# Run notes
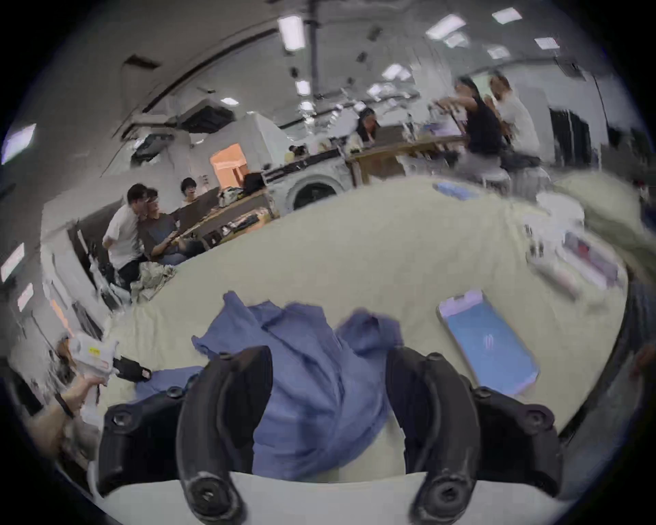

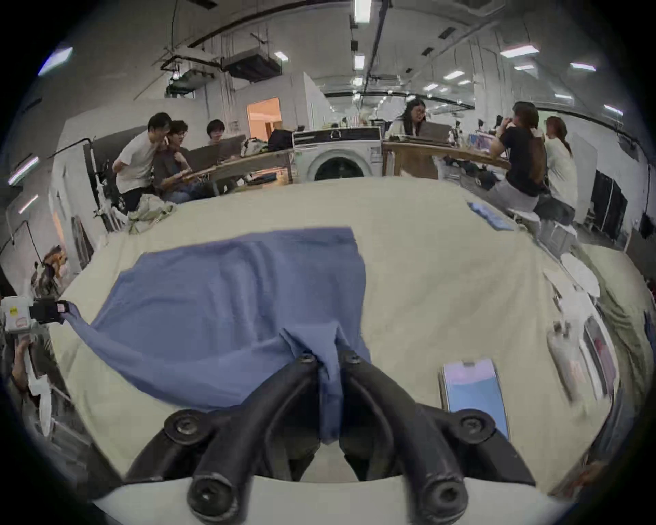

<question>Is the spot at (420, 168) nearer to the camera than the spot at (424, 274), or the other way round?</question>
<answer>the spot at (424, 274)</answer>
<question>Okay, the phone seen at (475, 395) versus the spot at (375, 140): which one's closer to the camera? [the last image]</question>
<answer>the phone seen at (475, 395)</answer>
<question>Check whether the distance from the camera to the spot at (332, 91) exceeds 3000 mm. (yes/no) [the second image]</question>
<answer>yes</answer>
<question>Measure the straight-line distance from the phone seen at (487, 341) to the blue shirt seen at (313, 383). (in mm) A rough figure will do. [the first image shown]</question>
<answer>~196 mm</answer>
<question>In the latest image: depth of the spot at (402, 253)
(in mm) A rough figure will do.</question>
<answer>~340 mm</answer>
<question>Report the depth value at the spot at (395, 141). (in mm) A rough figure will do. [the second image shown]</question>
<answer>~1072 mm</answer>
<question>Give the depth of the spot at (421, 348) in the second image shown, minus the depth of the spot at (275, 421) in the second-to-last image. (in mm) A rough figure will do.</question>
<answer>35 mm</answer>
